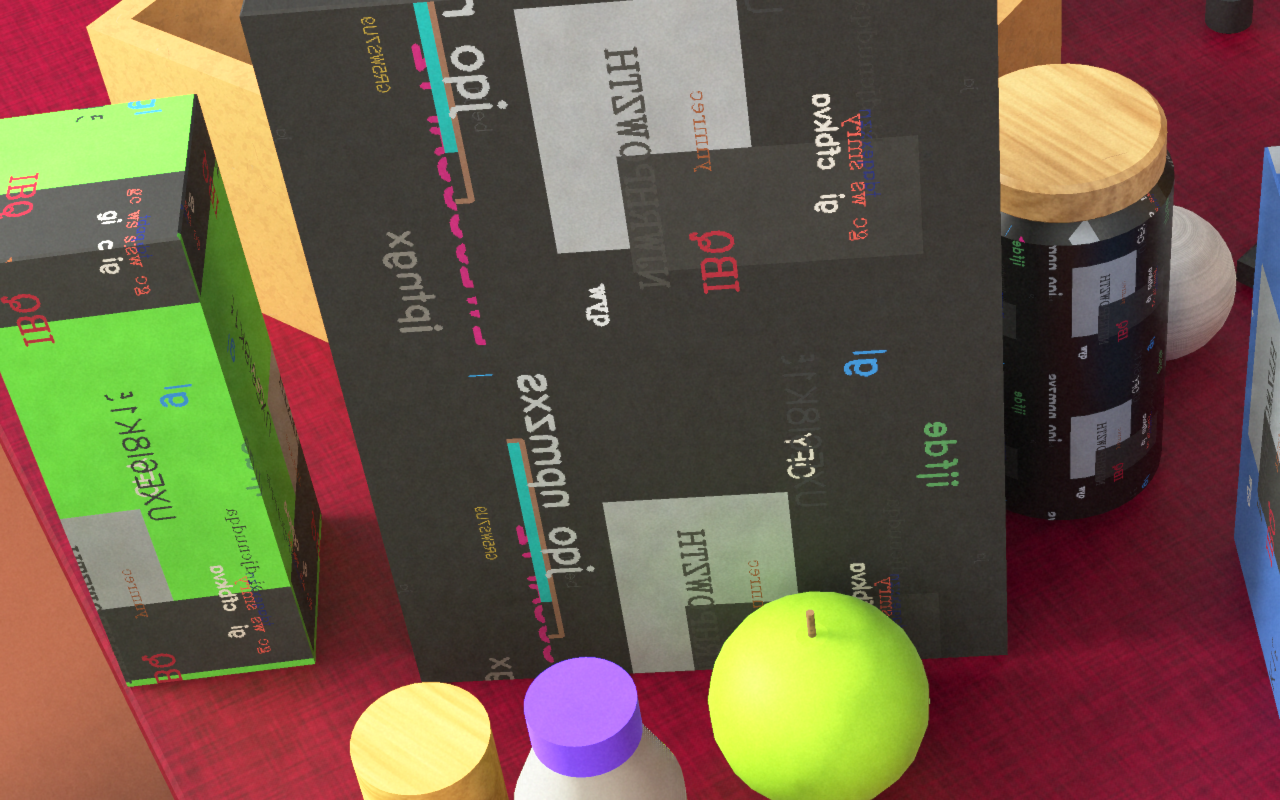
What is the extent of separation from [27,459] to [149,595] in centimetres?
14.5

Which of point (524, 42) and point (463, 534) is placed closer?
point (524, 42)

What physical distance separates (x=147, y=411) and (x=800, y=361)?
7.91 inches

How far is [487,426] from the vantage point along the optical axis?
0.736 meters

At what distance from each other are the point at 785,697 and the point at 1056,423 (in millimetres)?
145

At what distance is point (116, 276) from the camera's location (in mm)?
711

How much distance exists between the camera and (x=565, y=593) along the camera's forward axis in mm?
787

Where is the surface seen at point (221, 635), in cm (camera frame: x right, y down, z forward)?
(-14.0, 7.9, 82.0)

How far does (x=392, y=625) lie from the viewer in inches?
33.18

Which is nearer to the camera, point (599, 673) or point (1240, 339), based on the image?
point (599, 673)

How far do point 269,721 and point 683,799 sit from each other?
20.4 centimetres

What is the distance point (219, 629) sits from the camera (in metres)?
0.818

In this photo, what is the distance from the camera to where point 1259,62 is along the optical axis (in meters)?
1.013

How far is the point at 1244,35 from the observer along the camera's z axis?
1.028 metres

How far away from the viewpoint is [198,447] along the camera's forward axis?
2.493 feet

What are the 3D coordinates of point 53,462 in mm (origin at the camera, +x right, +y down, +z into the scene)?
(-182, 19, 760)

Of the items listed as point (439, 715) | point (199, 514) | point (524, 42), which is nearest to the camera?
point (524, 42)
